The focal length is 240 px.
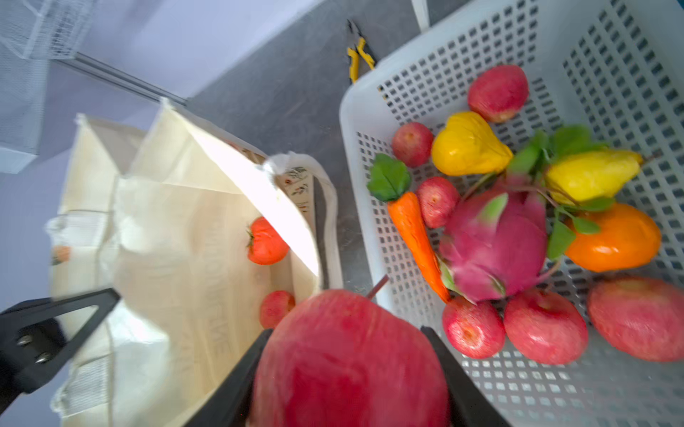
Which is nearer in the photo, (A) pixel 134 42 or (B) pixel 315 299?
(B) pixel 315 299

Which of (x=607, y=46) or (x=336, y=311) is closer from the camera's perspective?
(x=336, y=311)

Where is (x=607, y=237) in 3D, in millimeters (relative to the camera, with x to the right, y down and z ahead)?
(213, 25, 194)

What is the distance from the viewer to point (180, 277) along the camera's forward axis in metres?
0.320

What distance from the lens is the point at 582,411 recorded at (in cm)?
18.3

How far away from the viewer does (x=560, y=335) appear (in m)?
0.203

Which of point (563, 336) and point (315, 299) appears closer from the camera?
point (315, 299)

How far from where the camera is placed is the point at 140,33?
1.807ft

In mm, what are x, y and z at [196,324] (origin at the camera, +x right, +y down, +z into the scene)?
(-201, 150, 323)

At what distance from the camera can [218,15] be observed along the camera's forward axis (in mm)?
526

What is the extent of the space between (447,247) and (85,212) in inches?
13.87

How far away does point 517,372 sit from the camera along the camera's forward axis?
231mm

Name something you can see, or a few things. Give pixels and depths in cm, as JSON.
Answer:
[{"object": "big red apple", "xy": [347, 362], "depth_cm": 6.0}, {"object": "red-orange tomato", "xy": [265, 242], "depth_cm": 37.8}, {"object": "small red apple", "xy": [275, 309], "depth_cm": 38.4}, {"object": "dragon fruit", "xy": [496, 240], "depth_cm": 21.0}, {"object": "yellow pear", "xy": [470, 144], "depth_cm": 25.3}, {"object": "carrot", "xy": [410, 225], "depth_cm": 27.0}]

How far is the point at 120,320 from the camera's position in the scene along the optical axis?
0.841ft

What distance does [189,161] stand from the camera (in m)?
0.239

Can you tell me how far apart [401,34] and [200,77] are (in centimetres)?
59.8

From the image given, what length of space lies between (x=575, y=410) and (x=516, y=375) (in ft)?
0.151

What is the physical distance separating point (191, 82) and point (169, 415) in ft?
2.480
